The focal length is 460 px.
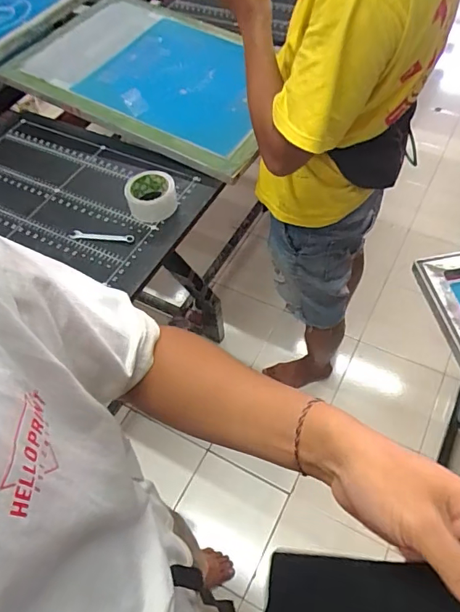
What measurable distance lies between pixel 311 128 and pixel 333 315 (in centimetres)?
58.7

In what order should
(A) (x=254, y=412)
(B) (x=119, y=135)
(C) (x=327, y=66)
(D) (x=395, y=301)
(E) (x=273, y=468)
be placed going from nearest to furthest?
(A) (x=254, y=412) < (C) (x=327, y=66) < (B) (x=119, y=135) < (E) (x=273, y=468) < (D) (x=395, y=301)

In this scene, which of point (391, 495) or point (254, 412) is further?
point (254, 412)

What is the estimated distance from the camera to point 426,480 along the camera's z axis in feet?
0.887

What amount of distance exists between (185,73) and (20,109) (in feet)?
1.395

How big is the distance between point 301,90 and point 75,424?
544mm

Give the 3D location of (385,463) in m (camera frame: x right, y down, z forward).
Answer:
(0.094, 0.095, 0.281)

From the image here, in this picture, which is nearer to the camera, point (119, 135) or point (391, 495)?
point (391, 495)

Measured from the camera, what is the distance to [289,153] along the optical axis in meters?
0.715

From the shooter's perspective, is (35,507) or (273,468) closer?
(35,507)

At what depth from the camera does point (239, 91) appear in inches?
41.16

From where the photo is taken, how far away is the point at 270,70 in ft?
2.375

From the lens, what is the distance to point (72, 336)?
1.122 ft

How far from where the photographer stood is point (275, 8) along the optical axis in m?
1.350

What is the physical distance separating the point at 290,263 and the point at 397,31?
1.697ft

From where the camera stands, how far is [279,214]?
95.7cm

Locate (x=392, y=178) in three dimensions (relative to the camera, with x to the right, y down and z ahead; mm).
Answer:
(309, -242, 884)

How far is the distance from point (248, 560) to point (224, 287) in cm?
92.7

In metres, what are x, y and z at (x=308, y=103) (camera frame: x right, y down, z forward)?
(0.109, -0.281, 0.643)

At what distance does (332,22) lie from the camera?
0.582 meters

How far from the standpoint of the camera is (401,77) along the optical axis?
66.8 cm

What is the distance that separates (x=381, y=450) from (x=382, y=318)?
1489 millimetres

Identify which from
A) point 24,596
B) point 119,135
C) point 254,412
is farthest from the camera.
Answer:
point 119,135
